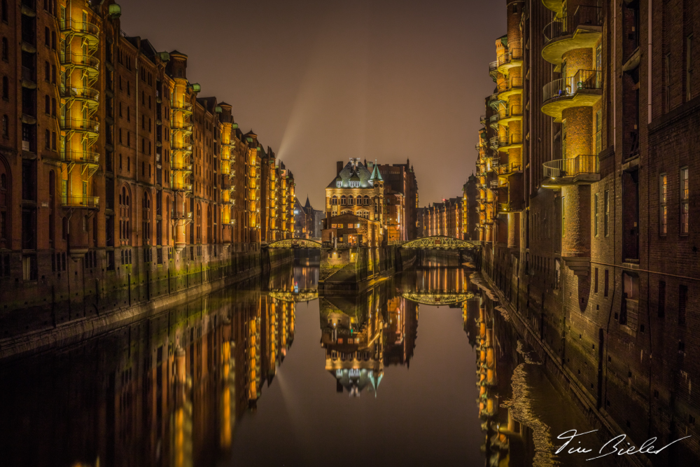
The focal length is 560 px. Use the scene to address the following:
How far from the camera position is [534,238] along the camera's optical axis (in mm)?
31859

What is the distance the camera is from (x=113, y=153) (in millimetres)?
35250

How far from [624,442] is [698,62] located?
8607mm

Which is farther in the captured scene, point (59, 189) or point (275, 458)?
point (59, 189)

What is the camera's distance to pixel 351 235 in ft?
258

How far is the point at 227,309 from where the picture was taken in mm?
41781

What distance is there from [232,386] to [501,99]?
2984 centimetres

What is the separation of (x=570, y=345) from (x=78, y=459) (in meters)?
15.7

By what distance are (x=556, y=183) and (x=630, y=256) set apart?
493 cm

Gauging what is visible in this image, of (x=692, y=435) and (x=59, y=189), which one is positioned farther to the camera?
(x=59, y=189)

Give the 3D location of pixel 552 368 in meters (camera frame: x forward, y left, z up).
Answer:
(21.53, -7.80, -5.20)

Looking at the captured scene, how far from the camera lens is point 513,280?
130 ft

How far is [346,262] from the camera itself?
52.8 metres

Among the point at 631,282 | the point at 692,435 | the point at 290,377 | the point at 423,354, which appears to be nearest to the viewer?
the point at 692,435

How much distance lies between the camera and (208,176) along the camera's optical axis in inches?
2325

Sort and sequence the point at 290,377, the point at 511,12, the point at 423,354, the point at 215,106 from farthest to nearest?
the point at 215,106 → the point at 511,12 → the point at 423,354 → the point at 290,377

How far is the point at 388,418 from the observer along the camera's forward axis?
1875cm

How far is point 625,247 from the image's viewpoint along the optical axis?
15328mm

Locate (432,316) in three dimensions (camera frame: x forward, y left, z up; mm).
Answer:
(43094, -6333, -6360)

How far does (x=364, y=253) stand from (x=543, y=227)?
31.8 metres

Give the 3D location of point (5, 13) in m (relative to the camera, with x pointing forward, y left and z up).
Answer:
(24.14, 14.87, 9.48)

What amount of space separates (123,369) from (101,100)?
57.4ft

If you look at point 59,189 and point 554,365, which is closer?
point 554,365
